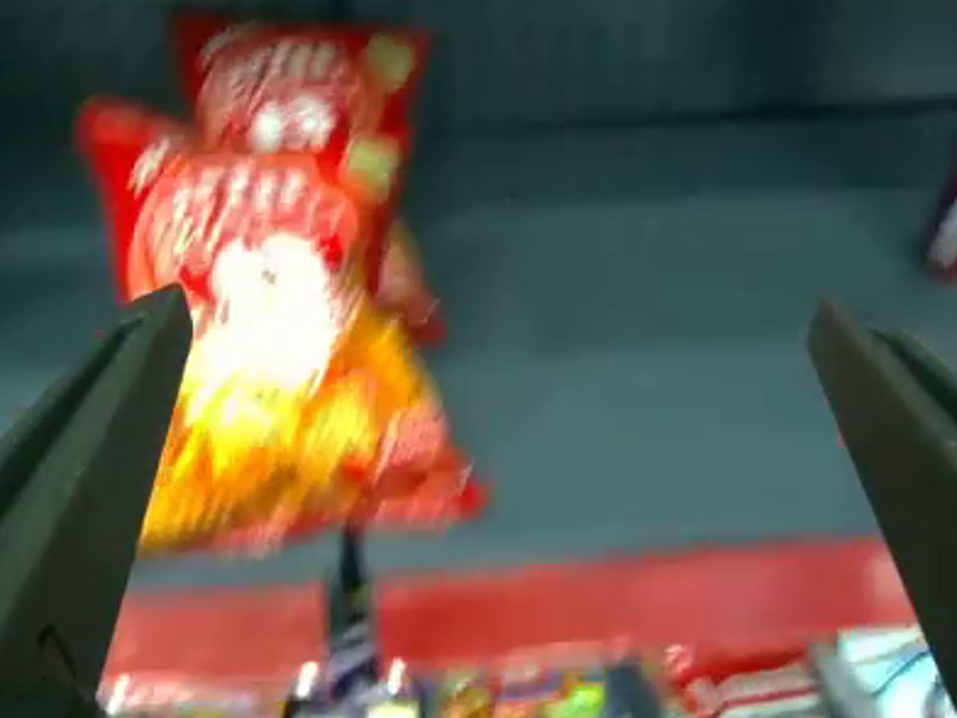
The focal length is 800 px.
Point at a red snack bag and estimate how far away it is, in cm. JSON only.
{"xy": [308, 445], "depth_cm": 29.6}
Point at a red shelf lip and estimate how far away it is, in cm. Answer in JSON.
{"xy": [743, 599], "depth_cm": 32.1}
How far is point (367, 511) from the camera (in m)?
0.32
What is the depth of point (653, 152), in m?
0.53
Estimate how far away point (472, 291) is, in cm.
46.3
